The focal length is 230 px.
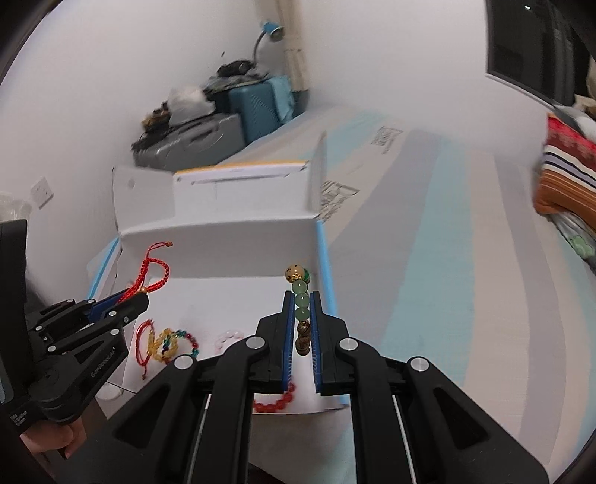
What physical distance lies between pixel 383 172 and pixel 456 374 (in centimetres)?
60.3

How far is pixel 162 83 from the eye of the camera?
0.680m

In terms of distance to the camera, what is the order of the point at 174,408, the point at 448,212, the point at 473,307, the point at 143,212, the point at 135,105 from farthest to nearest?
the point at 135,105 > the point at 448,212 > the point at 143,212 > the point at 473,307 > the point at 174,408

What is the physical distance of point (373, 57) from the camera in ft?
2.717

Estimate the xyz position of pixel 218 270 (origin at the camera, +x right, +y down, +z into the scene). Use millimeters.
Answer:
(-143, 46, 363)

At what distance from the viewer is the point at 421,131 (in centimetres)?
91.0

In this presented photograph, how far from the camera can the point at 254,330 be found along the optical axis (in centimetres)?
30.9

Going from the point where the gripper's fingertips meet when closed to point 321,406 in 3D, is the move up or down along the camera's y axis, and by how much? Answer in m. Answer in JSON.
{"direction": "down", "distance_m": 0.164}

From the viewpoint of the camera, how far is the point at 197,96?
70.2 centimetres

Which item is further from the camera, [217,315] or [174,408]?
[217,315]

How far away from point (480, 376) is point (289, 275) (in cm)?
33.4

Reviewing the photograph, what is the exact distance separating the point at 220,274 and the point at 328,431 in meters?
0.294

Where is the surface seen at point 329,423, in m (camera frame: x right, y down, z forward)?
(0.030, 0.219, 0.214)

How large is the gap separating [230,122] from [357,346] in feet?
3.242

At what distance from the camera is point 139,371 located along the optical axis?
0.245m

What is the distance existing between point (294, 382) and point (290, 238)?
19.6 cm

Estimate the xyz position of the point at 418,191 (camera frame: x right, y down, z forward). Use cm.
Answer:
(32.3, -14.5, 58.6)

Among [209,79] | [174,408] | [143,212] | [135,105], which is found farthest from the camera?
[209,79]

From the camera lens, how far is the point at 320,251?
0.878ft

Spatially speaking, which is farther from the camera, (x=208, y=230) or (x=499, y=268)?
(x=499, y=268)

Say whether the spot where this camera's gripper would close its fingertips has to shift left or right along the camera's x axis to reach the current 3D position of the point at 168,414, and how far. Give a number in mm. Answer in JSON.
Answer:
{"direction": "left", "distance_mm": 35}

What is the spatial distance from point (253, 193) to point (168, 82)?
79.5cm

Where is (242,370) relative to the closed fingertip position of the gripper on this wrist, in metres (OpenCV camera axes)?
(-0.019, 0.001, -0.071)

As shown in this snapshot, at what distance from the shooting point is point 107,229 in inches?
28.12

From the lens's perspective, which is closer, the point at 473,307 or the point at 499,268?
the point at 473,307

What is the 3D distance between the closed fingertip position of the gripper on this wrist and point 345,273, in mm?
262

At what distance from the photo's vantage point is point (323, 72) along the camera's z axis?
3.283ft
